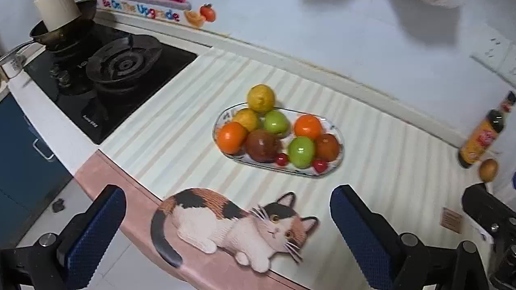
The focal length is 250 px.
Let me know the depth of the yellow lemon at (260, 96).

0.517 metres or so.

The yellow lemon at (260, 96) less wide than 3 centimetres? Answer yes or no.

No.

